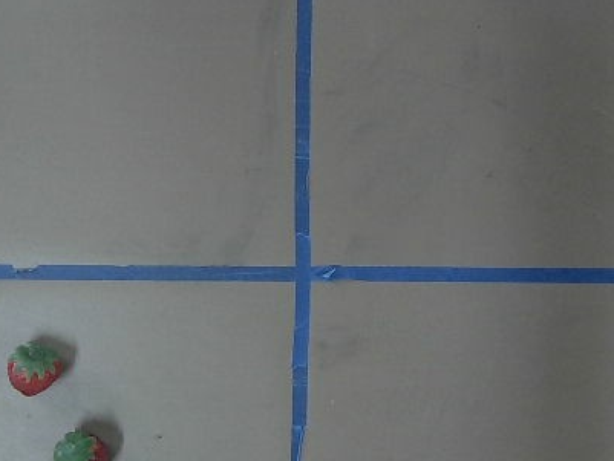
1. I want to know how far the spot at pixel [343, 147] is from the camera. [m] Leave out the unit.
0.472
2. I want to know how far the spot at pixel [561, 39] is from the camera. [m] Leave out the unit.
0.483
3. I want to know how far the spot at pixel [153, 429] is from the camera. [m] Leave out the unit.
0.463
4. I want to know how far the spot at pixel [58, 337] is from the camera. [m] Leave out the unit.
0.459
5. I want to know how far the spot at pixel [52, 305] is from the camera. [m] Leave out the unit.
0.458
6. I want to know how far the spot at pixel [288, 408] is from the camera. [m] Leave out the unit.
0.469
